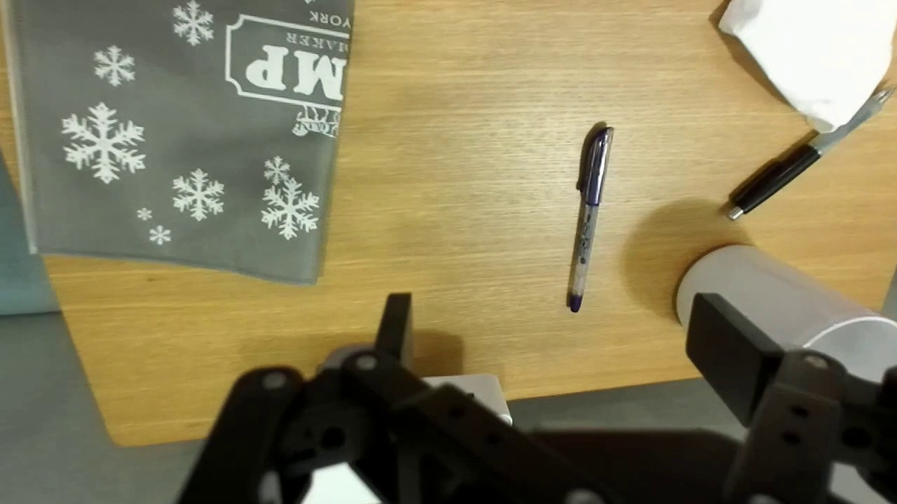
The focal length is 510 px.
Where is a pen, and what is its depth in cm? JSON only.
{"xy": [599, 151], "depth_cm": 34.5}
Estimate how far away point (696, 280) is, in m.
0.40
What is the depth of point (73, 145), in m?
0.29
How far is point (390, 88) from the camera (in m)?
0.32
